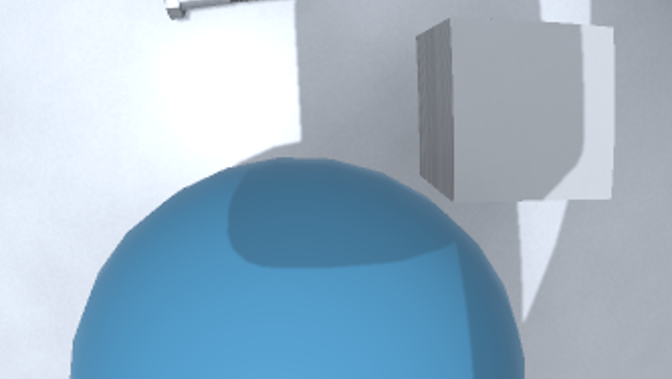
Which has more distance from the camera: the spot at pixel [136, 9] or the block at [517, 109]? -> The spot at pixel [136, 9] is further away.
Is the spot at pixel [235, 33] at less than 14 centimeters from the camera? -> yep
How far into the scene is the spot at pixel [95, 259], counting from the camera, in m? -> 0.107 meters, roughly.
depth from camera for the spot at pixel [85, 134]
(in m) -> The spot at pixel [85, 134] sits about 0.102 meters away.
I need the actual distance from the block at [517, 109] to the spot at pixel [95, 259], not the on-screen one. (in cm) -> About 8.8 centimeters.
